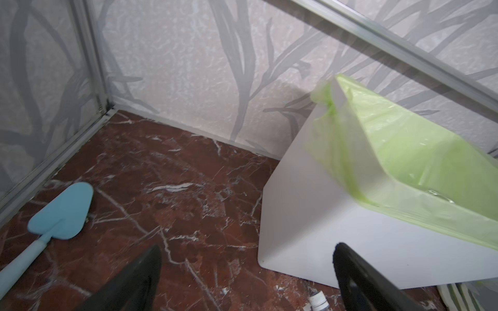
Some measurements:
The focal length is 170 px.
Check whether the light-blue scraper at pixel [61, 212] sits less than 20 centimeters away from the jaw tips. no
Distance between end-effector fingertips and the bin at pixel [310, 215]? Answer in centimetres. 17.0
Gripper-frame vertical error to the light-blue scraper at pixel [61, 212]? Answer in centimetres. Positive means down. 13.0
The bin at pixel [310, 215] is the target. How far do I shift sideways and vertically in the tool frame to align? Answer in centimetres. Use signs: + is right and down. [8.7, 8.8]
